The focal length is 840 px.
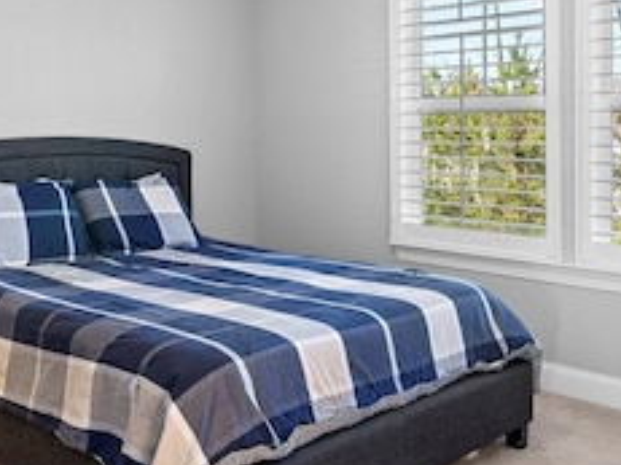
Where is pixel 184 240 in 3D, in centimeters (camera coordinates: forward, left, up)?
(420, 65, -3)

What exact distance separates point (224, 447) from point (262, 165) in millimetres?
3287

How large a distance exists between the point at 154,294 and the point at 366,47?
220 centimetres

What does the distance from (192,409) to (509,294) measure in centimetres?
237

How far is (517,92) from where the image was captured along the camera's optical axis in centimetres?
405

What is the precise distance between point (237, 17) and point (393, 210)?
1612mm

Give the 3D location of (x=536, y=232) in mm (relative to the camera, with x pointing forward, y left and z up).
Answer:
(4066, -1052, 15)

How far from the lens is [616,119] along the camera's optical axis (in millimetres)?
3749

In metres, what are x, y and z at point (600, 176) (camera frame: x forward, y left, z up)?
(3.83, -1.28, 0.27)

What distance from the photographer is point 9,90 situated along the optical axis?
13.4 feet

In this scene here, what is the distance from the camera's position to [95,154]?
4.40 m

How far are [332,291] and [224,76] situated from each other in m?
2.42

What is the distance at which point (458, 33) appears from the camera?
4213 mm

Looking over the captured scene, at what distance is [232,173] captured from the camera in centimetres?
521

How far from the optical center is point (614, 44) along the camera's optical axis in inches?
146

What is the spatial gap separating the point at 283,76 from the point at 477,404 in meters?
2.66

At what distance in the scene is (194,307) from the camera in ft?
9.21

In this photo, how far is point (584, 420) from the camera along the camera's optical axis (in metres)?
3.73
